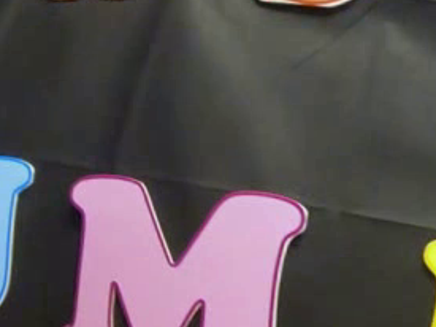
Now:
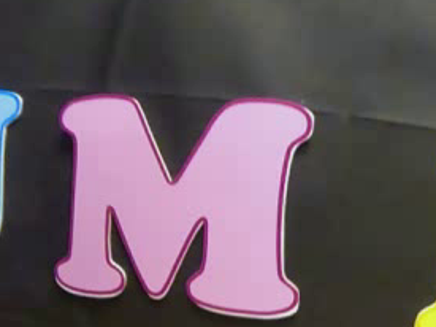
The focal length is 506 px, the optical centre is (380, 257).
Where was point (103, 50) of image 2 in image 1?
[113, 128]
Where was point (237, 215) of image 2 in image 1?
[232, 299]
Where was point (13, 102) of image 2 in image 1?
[25, 171]
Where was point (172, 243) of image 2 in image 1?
[170, 320]
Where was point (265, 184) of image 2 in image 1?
[260, 273]
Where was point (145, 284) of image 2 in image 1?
out of view
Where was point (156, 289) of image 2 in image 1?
out of view
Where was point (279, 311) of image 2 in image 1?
out of view
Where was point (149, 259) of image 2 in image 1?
out of view
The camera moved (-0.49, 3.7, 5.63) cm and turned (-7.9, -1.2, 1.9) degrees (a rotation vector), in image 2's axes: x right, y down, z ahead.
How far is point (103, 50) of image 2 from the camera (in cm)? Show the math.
In image 1: (113, 128)
Lens distortion: too large to triangulate
Estimated depth ≈ 59.8 cm
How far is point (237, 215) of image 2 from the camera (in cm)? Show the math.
In image 1: (232, 299)
Lens distortion: too large to triangulate
Estimated depth ≈ 62.4 cm
